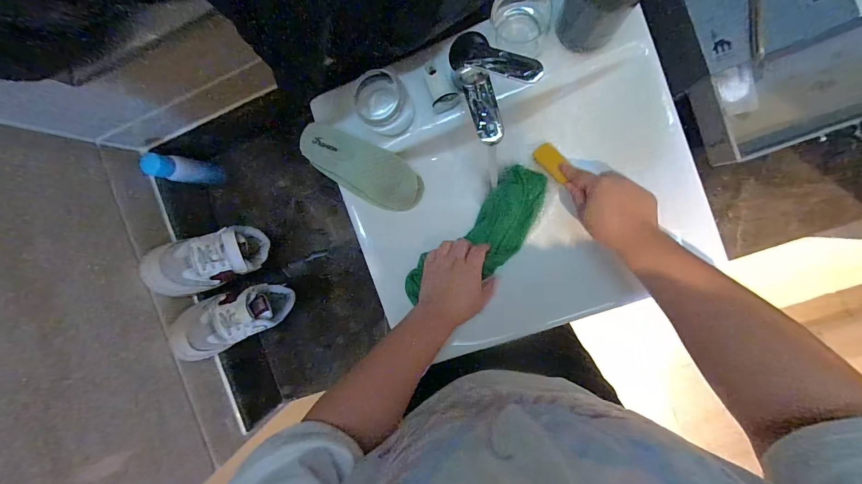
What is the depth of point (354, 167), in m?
0.537
